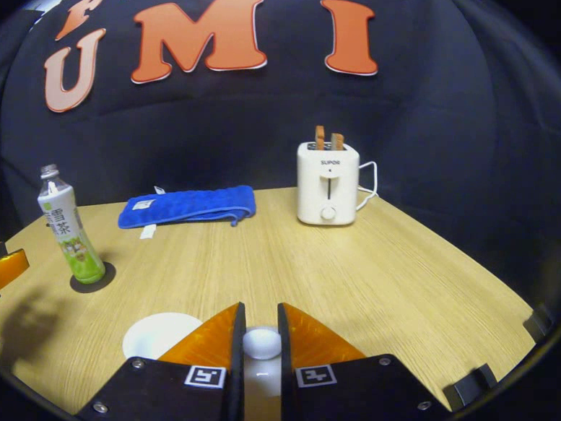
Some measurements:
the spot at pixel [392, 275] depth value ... 0.320m
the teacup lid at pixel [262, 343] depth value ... 0.107m
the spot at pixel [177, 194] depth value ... 0.605m
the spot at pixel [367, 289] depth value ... 0.297m
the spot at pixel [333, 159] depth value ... 0.435m
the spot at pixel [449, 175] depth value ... 0.588m
